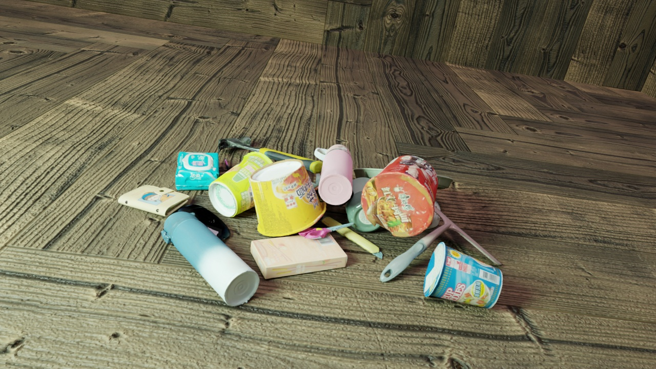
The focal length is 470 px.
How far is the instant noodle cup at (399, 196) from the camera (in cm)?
89.5
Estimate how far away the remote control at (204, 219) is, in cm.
90.9
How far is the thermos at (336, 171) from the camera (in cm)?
97.8
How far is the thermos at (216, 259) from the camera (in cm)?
78.4
